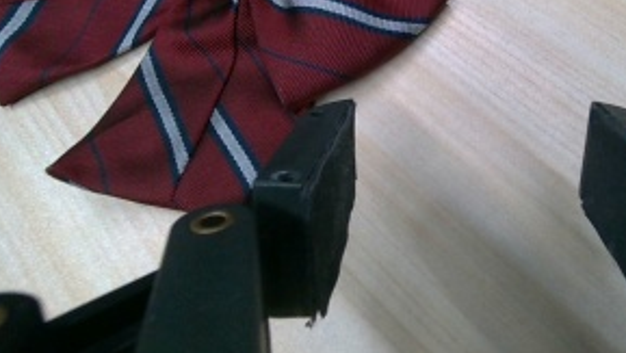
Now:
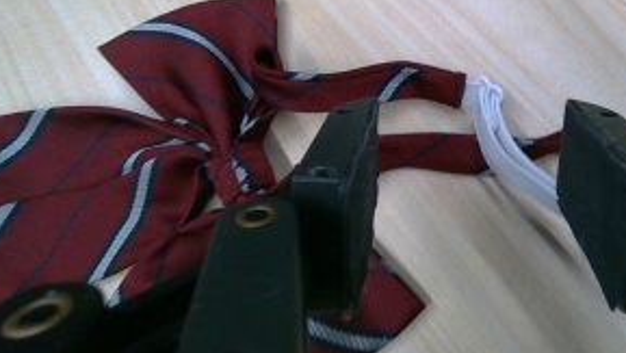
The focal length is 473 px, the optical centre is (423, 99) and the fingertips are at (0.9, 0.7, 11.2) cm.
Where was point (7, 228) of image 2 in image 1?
[33, 19]
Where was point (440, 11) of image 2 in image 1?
out of view
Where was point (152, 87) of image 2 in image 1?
out of view
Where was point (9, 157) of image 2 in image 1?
out of view
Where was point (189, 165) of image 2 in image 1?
out of view
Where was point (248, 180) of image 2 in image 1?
out of view
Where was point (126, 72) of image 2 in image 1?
out of view
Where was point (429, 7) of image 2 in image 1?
out of view
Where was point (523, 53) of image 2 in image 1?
out of view
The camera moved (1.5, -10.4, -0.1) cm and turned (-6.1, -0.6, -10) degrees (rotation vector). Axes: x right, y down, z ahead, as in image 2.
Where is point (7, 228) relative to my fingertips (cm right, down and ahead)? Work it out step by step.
In image 1: (33, 19)
Lens distortion: small
With the camera's turn undone = (33, 19) rotated by (6.1, 0.6, 10) degrees = (54, -101)
Parallax in y = -101 − 228 = -329 px
Pixels from centre = -101 − 99 = -200 px
Depth = (focal length × move down − pixels from centre × move ahead) / parallax = (473 × (-10.4) − (-200) × (-0.1)) / (-329) = (-4919.2 − 20) / (-329) = -4939.2 / (-329) = 15.0 cm
Right of the camera ≈ -13.3 cm
Down from the camera ≈ 4.2 cm
From the fingertips = (right, down, depth) − fingertips = (-13.3, 4.2, 15.0) − (0.9, 0.7, 11.2) = (-14.2, 3.5, 3.8) cm
Between the fingers? no
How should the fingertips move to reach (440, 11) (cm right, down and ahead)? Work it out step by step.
In image 1: out of view, so can't triangulate
Depth ≈ 16.8 cm
Right of the camera = (x − centre x) × depth / focal length = (440 − 423) × 16.8 / 473 = 0.6 cm
Down from the camera = (y − centre y) × depth / focal length = (11 − 99) × 16.8 / 473 = -3.1 cm
From the fingertips = (right, down, depth) − fingertips = (0.6, -3.1, 16.8) − (0.9, 0.7, 11.2) = (-0.3, -3.8, 5.6) cm
Between the fingers? no
